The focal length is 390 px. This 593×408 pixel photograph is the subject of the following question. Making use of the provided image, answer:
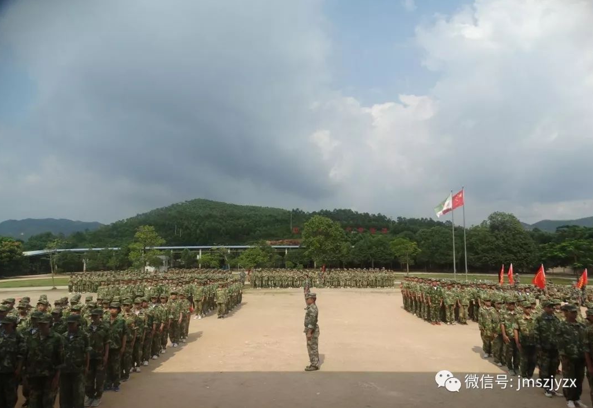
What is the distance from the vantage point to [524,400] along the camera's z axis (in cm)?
654

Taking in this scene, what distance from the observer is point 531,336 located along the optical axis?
7.28 m

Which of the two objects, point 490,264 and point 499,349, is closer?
point 499,349

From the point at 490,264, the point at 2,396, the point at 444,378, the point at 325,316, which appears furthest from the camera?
the point at 490,264

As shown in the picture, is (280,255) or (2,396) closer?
(2,396)

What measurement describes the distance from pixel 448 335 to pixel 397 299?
440 inches

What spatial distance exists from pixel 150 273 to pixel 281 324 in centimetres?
1970

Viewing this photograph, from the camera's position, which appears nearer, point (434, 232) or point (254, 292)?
point (254, 292)

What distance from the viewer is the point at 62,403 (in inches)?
222

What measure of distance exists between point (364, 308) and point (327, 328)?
590 cm

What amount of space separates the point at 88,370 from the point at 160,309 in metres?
2.87

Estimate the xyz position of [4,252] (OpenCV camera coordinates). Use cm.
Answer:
(-3626, 610, 4824)

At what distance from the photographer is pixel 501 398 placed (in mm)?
6683

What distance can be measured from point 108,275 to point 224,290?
56.7 feet

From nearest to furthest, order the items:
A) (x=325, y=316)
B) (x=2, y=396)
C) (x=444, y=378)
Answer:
(x=2, y=396) → (x=444, y=378) → (x=325, y=316)

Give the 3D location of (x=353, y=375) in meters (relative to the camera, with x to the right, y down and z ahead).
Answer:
(1.16, 3.51, 7.95)

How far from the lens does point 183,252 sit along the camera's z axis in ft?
175

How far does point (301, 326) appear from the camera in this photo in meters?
13.5

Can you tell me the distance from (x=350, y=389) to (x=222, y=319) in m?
9.49

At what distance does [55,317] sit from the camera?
20.3 ft

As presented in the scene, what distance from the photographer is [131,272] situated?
106 feet

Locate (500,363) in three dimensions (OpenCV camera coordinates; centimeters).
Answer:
(456, 356, 871)

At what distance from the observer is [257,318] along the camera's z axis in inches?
615
